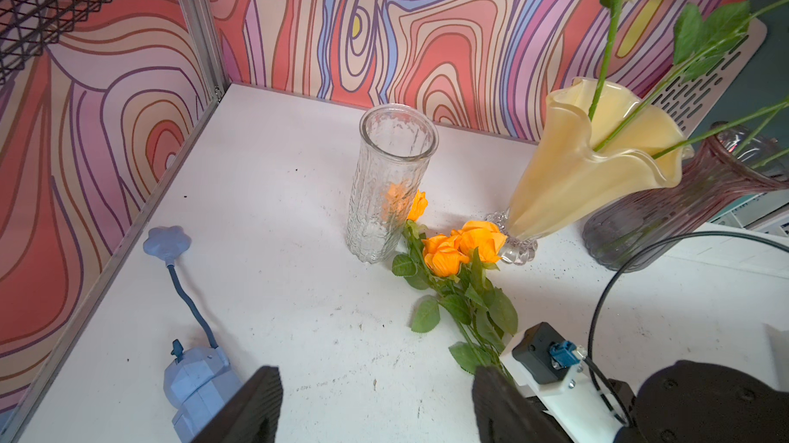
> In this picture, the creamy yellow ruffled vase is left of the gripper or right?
Right
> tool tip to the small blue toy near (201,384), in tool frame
Left: 6.2in, then down: 6.2in, then forward: 4.4in
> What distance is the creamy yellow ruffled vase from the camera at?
Roughly 12.0in
